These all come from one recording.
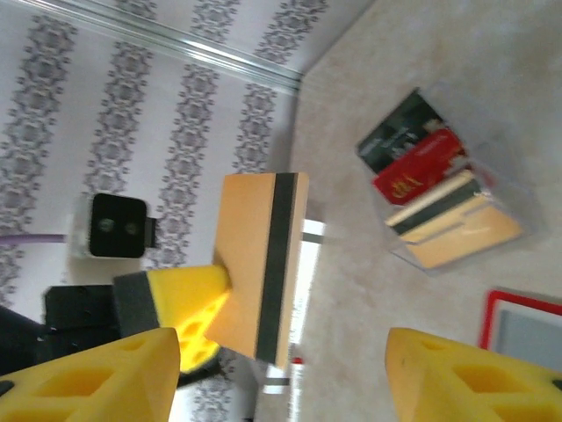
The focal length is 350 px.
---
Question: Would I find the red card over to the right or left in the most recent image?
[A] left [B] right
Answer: [B]

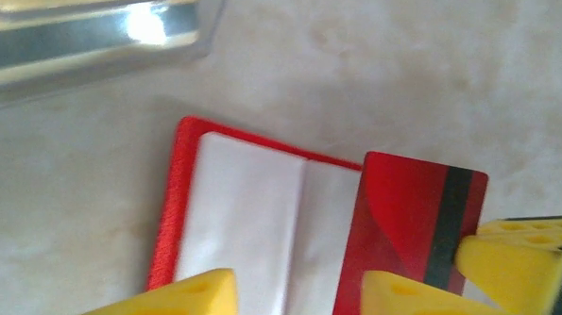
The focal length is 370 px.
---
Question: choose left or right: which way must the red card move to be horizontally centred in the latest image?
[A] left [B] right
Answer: [A]

